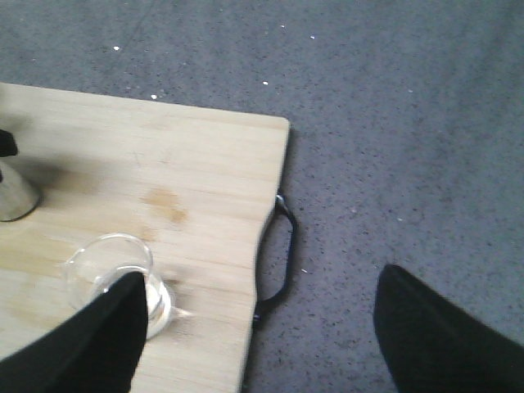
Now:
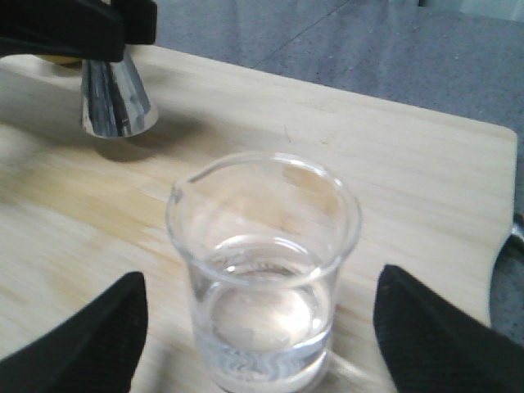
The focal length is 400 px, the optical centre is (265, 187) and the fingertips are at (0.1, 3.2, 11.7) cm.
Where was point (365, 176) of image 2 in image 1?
[192, 185]
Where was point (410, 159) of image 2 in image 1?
[220, 163]
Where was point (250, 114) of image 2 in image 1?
[106, 146]
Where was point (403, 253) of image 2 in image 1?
[213, 237]
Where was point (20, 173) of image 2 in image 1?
out of view
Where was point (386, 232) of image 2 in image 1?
[204, 226]
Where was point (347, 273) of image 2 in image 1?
[182, 259]
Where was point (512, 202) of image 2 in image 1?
[277, 183]
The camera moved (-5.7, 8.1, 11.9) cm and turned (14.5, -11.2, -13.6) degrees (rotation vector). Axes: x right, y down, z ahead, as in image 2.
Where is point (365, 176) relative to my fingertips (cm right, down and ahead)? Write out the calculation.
In image 1: (192, 185)
Lens distortion: small
With the camera's turn undone = (192, 185) rotated by (-14.5, 11.2, 13.6) degrees = (260, 279)
Disparity in x = 260 - 365 = -105 px
Pixels from centre = 260 - 265 = -5 px
Depth = (focal length · move right - pixels from centre · move ahead) / disparity = (400 · (-5.7) - (-5) · 11.9) / (-105) = (-2280 - (-59.5)) / (-105) = -2220.5 / (-105) = 21.1 cm
Right of the camera = (x - centre x) · depth / focal length = (365 - 265) · 21.1 / 400 = 5.3 cm
Down from the camera = (y - centre y) · depth / focal length = (176 - 187) · 21.1 / 400 = -0.6 cm
From the fingertips = (right, down, depth) - fingertips = (5.3, -0.6, 21.1) - (0.1, 3.2, 11.7) = (5.2, -3.8, 9.4) cm
Is that point where the fingertips would close? no
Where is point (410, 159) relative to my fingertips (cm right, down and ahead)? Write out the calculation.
In image 1: (220, 163)
Lens distortion: small
With the camera's turn undone = (220, 163) rotated by (-14.5, 11.2, 13.6) degrees = (293, 264)
Disparity in x = 293 - 410 = -117 px
Pixels from centre = 293 - 265 = 28 px
Depth = (focal length · move right - pixels from centre · move ahead) / disparity = (400 · (-5.7) - 28 · 11.9) / (-117) = (-2280 - 333.2) / (-117) = -2613.2 / (-117) = 22.3 cm
Right of the camera = (x - centre x) · depth / focal length = (410 - 265) · 22.3 / 400 = 8.1 cm
Down from the camera = (y - centre y) · depth / focal length = (159 - 187) · 22.3 / 400 = -1.6 cm
From the fingertips = (right, down, depth) - fingertips = (8.1, -1.6, 22.3) - (0.1, 3.2, 11.7) = (8.0, -4.8, 10.6) cm
Is that point where the fingertips would close? no
